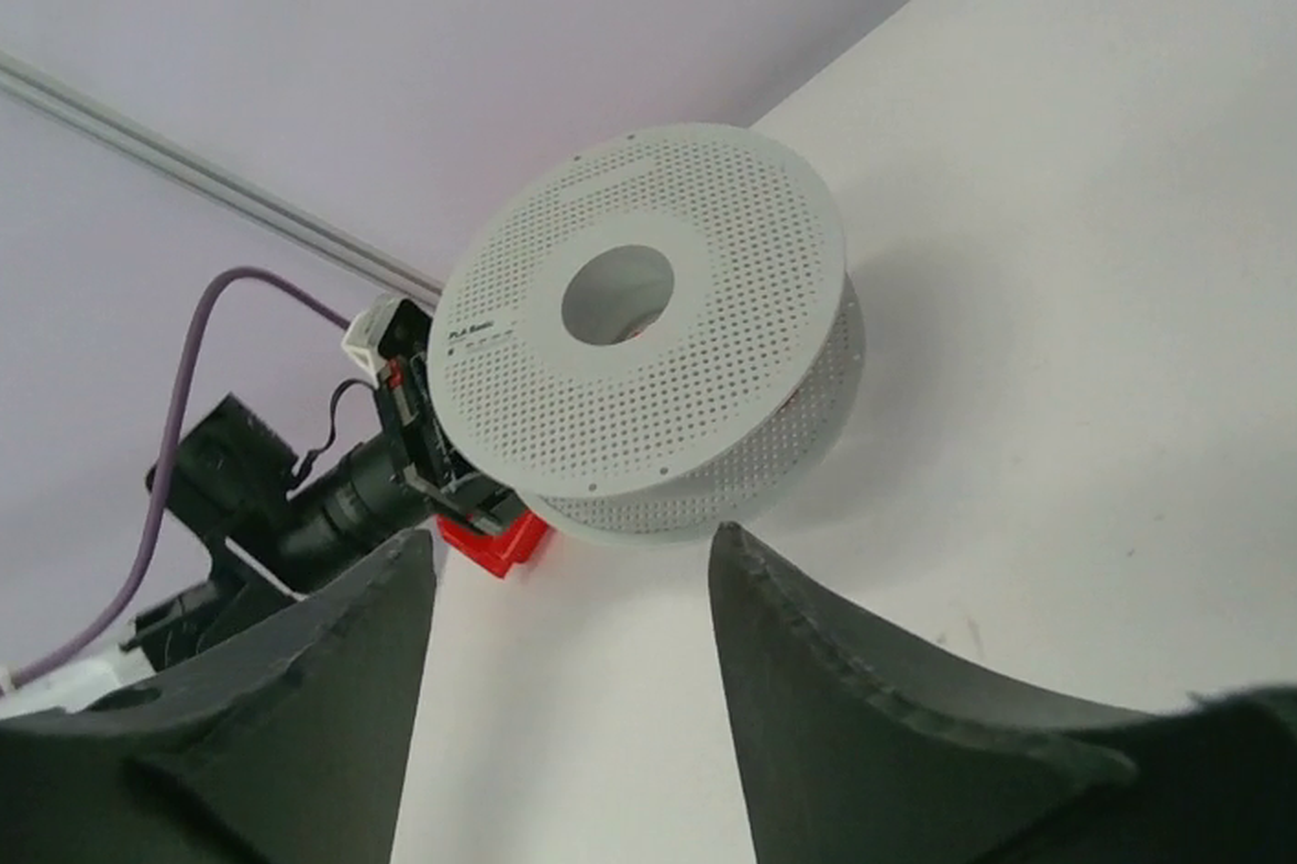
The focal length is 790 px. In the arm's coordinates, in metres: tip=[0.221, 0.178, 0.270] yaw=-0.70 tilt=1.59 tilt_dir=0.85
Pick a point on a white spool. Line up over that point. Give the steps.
White spool: pixel (648, 380)
Where the gripper would land: (1203, 796)
Offset right in the picture ≈ -0.066 m
Offset up in the picture ≈ 0.152 m
Picture right, in the arm's axes = (cos(yaw), sin(yaw)) = (cos(-0.70), sin(-0.70)) = (0.765, -0.644)
Picture up, in the arm's axes = (-sin(yaw), cos(yaw)) = (0.644, 0.765)
Move = offset right · picture right + offset up · picture up = -0.066 · (0.765, -0.644) + 0.152 · (0.644, 0.765) = (0.047, 0.159) m
Target = tip + move = (0.221, 0.178) + (0.047, 0.159) = (0.268, 0.337) m
Length of the move = √(0.047² + 0.159²) = 0.166 m
Lined up to begin with (within 0.02 m)? 0.166 ≥ 0.02, so no
